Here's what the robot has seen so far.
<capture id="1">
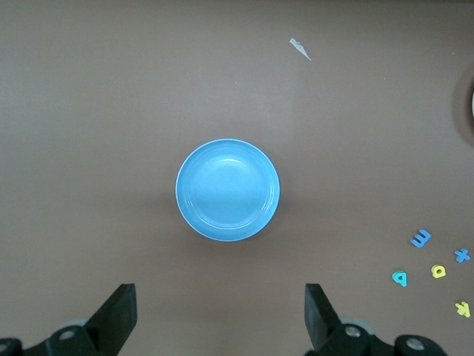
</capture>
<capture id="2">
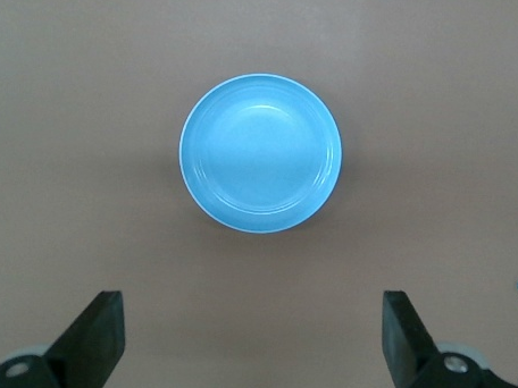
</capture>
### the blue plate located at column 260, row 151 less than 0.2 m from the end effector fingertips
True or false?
False.

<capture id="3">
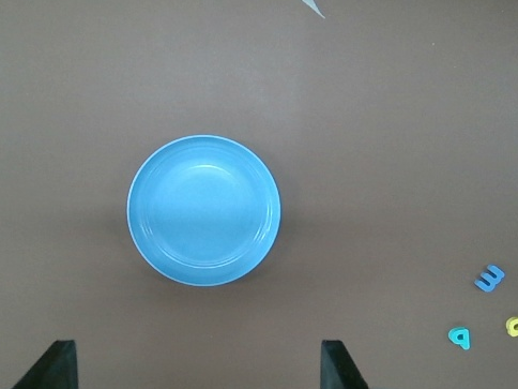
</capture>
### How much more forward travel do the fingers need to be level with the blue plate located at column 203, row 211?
Approx. 0.387 m.

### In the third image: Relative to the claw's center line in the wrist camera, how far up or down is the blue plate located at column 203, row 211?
0.003 m up.

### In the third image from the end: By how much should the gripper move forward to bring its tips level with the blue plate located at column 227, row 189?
Approx. 0.399 m.

